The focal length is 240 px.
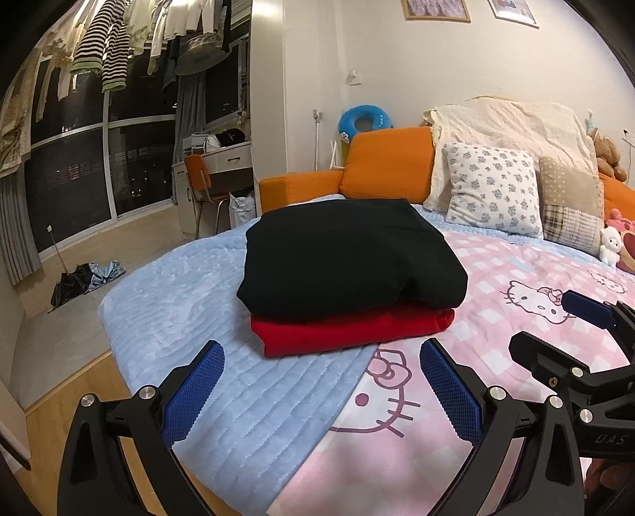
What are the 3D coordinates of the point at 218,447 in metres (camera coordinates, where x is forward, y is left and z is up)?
(0.151, 0.086, -0.144)

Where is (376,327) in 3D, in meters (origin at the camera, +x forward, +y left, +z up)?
(0.257, -0.059, -0.059)

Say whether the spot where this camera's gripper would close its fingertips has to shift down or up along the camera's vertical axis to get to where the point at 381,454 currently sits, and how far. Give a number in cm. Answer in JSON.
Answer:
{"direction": "down", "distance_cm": 10.6}

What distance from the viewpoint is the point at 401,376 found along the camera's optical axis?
22.4 centimetres

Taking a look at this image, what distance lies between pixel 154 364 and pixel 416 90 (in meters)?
1.627

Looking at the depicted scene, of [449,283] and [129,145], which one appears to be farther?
[129,145]

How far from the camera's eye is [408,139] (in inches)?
38.32

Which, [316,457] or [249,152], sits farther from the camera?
[249,152]

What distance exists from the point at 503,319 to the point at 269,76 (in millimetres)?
1489

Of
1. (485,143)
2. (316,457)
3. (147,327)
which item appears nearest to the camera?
(316,457)

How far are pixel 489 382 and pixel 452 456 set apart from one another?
0.326ft

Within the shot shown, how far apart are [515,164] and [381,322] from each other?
927mm

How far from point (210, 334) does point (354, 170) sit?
3.408 feet

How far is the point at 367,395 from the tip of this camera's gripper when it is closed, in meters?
0.117

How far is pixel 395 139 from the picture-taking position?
3.334 ft

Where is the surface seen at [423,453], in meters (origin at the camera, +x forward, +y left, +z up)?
(0.143, -0.080, -0.143)

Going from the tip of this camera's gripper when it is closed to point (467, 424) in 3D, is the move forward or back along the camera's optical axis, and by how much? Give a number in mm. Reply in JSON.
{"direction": "back", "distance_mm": 71}

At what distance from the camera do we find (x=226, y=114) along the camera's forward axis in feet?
6.105

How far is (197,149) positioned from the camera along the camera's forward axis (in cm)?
185.1

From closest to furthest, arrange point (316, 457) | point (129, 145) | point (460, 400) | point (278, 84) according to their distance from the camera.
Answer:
point (460, 400)
point (316, 457)
point (278, 84)
point (129, 145)

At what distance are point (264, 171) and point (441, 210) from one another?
962mm

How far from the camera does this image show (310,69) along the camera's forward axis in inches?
44.08

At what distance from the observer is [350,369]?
239mm

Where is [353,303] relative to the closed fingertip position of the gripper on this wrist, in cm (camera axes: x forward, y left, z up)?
(10.5, -3.0, 0.5)

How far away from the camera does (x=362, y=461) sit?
0.474 feet

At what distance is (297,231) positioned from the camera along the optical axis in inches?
10.77

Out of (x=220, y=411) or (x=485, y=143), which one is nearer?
(x=220, y=411)
